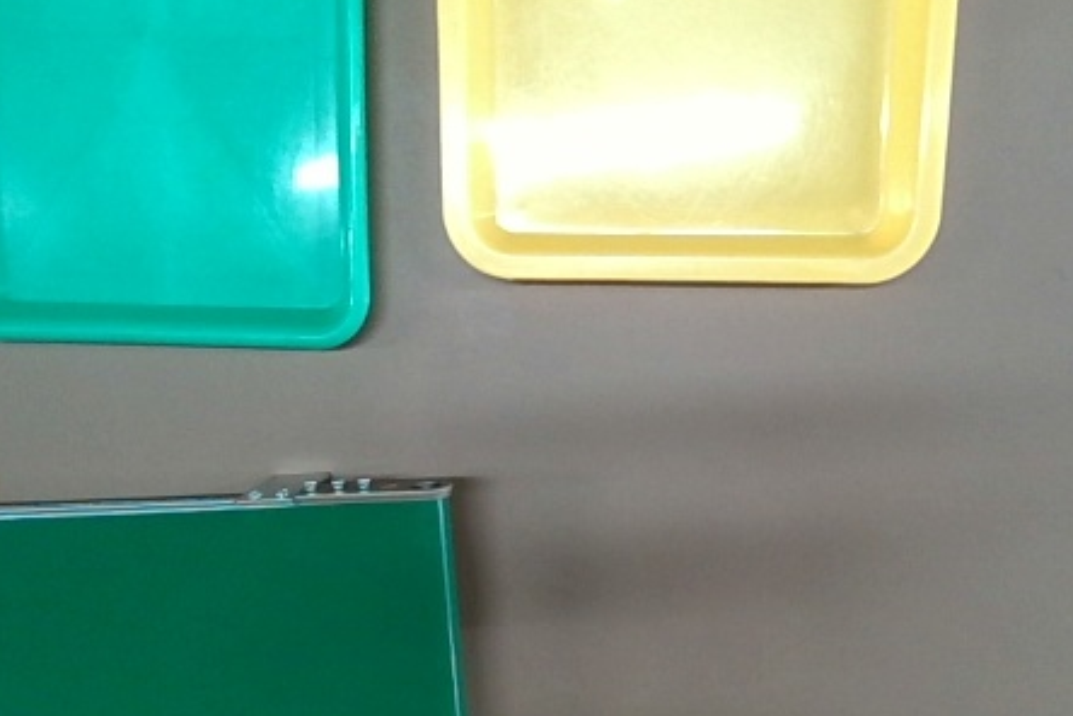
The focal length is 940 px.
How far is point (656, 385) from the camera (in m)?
0.546
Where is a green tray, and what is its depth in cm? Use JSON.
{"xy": [134, 47], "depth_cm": 51.7}
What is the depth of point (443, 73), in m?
0.490
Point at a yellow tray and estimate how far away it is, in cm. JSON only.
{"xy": [697, 64], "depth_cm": 50.6}
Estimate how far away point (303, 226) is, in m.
0.533
